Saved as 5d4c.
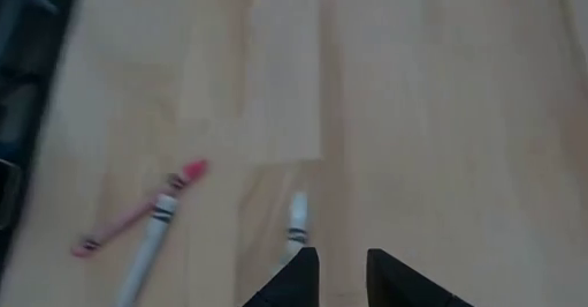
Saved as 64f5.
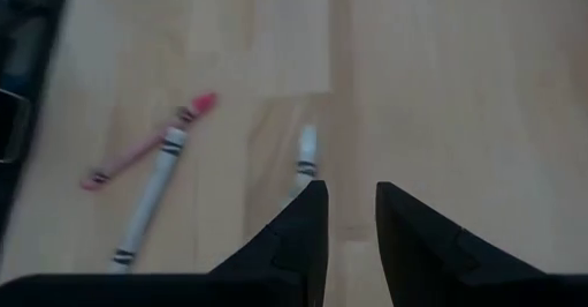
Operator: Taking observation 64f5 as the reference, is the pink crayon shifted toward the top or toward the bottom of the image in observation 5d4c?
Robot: Toward the bottom
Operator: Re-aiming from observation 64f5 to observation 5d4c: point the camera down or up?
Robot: Up
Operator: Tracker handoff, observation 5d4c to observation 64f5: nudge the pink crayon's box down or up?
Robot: Up
